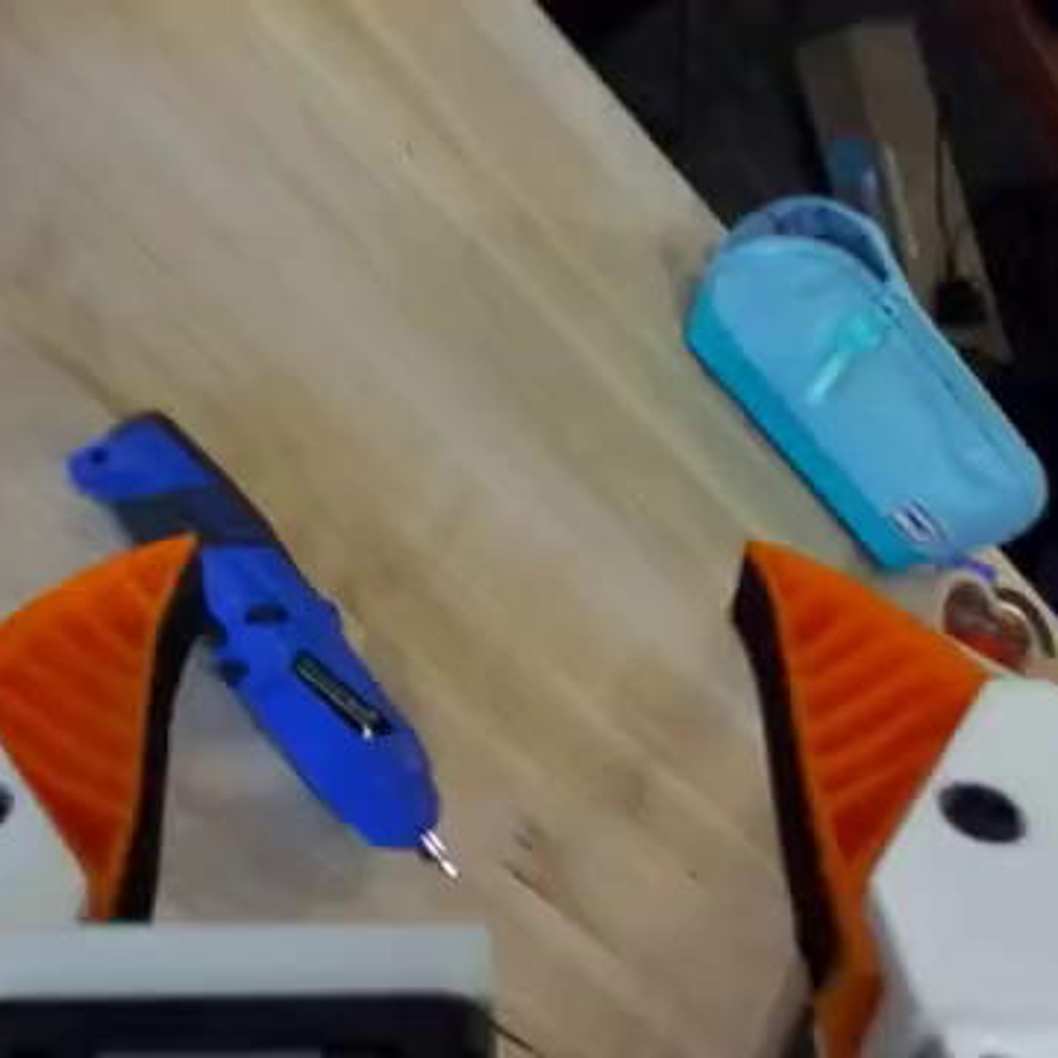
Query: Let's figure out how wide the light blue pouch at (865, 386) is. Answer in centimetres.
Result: about 10.6 cm
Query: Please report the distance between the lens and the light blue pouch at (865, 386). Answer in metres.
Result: about 0.576 m
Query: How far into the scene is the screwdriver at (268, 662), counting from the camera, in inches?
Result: about 16.5 in
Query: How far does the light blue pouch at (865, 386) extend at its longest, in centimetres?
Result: about 23.9 cm
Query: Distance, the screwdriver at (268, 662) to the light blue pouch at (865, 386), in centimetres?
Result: about 35.6 cm
